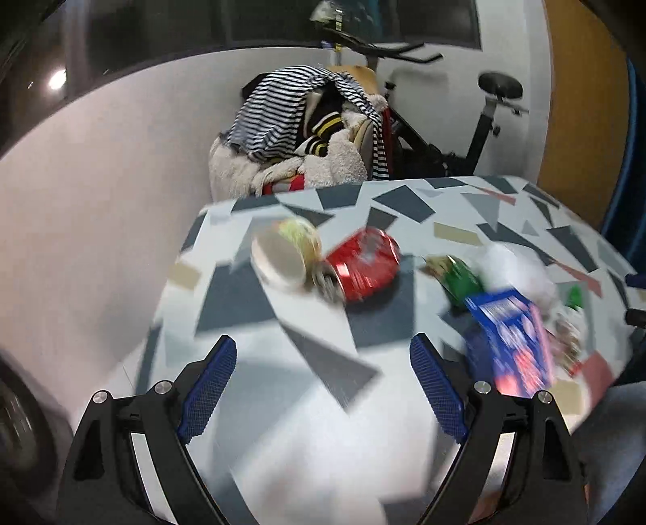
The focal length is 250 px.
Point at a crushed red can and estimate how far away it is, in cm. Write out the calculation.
Position in the image: (363, 268)
Edge pixels: (321, 294), (395, 241)
Size in pixels = √((395 - 321)² + (294 - 241)²) = 91 px
True size ≈ 11.0 cm
Distance from the camera = focal length · true size / size in pixels = 250 · 11.0 / 91 = 30.2 cm
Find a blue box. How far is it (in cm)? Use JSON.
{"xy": [512, 343], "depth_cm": 15.9}
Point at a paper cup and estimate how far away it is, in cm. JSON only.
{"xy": [282, 258], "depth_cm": 30.3}
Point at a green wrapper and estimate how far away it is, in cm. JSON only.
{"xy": [460, 279], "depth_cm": 25.9}
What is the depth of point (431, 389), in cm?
8.6
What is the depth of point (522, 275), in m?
0.211
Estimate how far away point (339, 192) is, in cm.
52.0
